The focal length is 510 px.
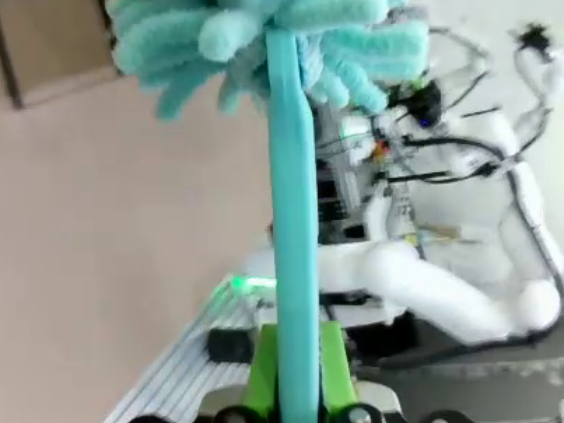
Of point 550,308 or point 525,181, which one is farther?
point 525,181

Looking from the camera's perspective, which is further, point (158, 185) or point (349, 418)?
point (158, 185)

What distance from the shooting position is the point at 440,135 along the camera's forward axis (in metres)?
1.132

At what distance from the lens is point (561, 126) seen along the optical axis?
3229 millimetres

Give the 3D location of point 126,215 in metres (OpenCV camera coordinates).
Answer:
(-0.201, 0.004, 0.637)

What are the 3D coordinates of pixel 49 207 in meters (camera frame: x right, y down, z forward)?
(-0.255, -0.004, 0.518)

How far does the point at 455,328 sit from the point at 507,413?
2708 millimetres

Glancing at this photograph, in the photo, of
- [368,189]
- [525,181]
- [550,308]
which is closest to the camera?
[550,308]

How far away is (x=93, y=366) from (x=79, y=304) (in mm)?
77

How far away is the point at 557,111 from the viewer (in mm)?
3198

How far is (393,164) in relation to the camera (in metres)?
2.791

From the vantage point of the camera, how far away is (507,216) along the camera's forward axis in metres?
1.060

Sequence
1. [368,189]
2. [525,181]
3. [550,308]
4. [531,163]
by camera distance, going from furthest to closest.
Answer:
[531,163], [368,189], [525,181], [550,308]

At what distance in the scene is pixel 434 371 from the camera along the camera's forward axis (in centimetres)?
375.9

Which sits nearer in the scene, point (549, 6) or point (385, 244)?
point (385, 244)

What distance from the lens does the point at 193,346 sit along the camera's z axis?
3.258 ft

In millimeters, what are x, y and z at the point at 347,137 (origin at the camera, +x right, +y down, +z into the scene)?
(283, -314, 2149)

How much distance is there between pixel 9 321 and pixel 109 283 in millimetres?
161

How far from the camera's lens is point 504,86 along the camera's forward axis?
327.9 cm

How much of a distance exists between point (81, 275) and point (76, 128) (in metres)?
0.175

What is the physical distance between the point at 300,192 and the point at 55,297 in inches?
19.09

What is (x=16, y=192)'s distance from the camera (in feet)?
1.559

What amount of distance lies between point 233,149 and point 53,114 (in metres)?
0.431
